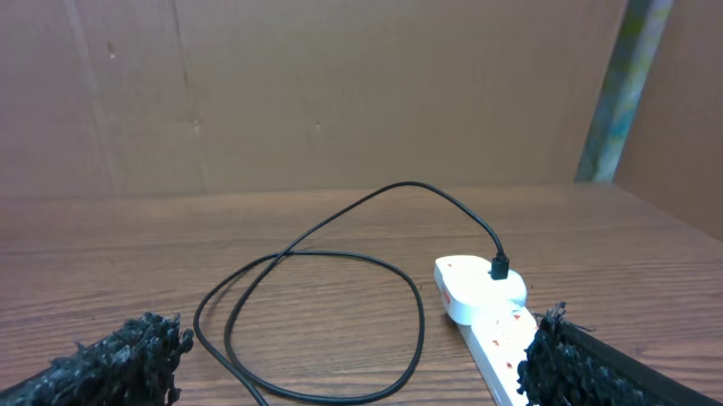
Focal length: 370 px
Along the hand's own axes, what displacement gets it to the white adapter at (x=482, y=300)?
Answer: 10.3 centimeters to the right / 13.2 centimeters down / 17.3 centimeters forward
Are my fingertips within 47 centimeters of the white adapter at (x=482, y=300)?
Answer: yes
